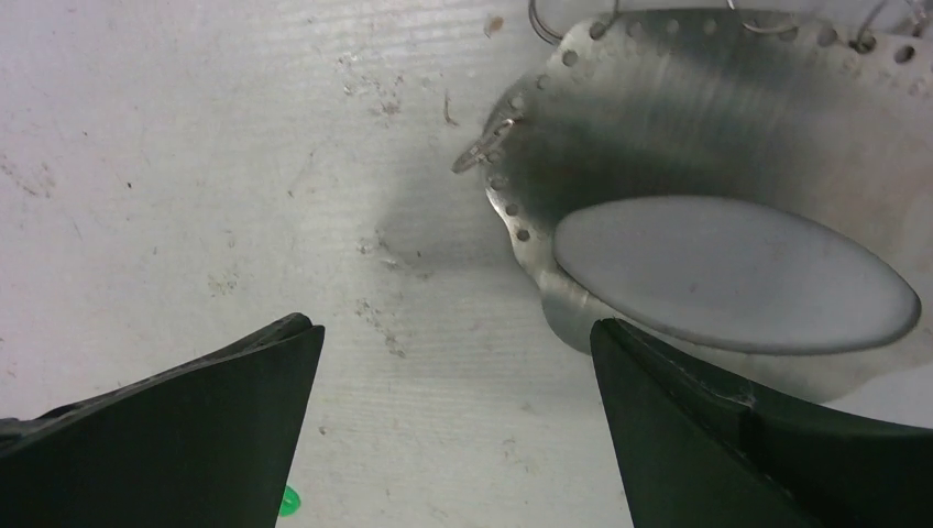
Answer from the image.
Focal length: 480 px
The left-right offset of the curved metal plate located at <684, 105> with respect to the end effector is 6.7cm to the right.
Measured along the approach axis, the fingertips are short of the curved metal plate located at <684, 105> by 4.2cm.
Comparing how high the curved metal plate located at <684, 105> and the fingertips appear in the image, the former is higher.
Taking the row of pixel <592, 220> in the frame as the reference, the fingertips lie below it.
